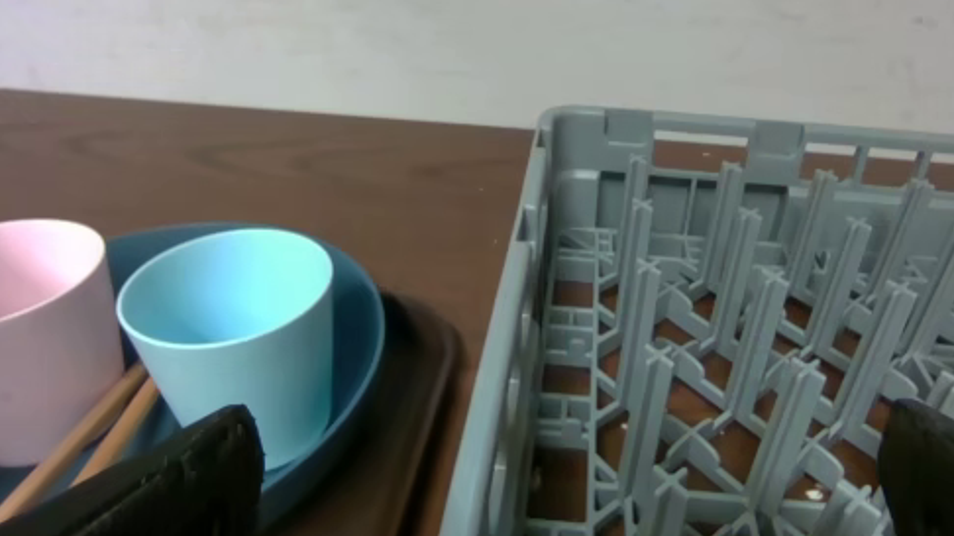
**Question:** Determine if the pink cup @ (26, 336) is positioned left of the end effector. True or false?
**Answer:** True.

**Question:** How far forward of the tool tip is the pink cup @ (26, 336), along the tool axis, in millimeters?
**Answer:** 117 millimeters.

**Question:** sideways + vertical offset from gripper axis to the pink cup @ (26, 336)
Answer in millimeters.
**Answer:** Left: 191 millimeters, down: 60 millimeters.

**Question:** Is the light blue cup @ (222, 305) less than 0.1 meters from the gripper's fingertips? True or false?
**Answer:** False.

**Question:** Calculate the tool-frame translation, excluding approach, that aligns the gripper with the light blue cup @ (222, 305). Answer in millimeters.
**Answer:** Left: 147 millimeters, down: 76 millimeters.

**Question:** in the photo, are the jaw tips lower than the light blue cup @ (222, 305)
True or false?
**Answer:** True.

